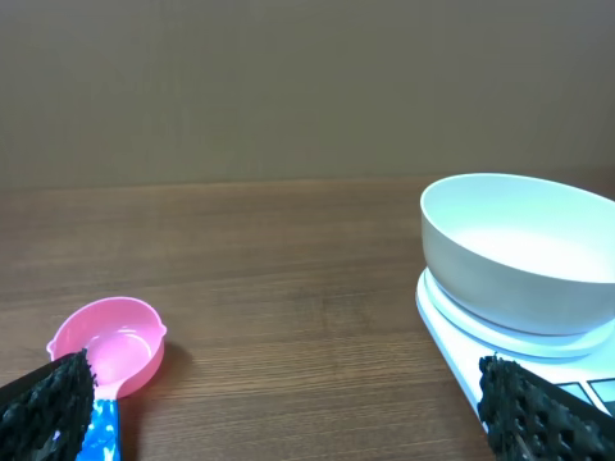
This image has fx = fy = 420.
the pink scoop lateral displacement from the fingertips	left by 139 millimetres
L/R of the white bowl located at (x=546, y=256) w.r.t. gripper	right
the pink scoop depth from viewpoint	323 millimetres
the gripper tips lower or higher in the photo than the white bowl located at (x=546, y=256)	lower
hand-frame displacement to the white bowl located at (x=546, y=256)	right by 224 millimetres; down by 110 millimetres; forward by 251 millimetres
